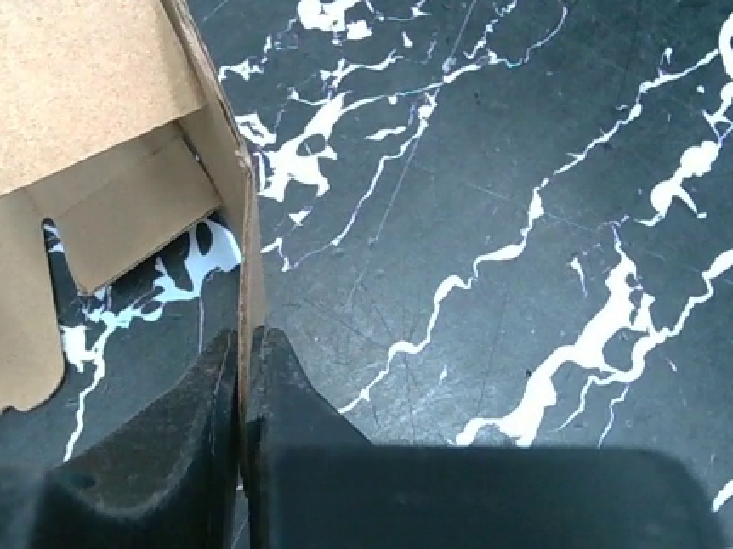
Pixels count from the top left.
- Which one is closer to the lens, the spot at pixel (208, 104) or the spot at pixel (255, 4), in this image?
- The spot at pixel (208, 104).
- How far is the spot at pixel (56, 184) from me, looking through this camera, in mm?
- Approx. 213 mm.
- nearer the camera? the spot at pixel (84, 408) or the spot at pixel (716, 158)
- The spot at pixel (84, 408).
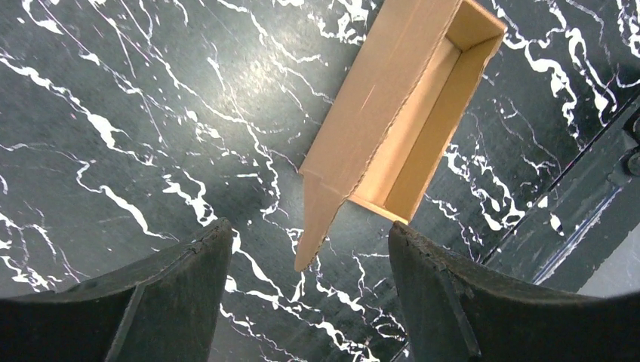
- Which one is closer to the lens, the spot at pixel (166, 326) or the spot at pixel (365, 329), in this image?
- The spot at pixel (166, 326).
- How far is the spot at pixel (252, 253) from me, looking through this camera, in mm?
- Approx. 293 mm.
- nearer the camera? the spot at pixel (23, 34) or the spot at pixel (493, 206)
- The spot at pixel (23, 34).
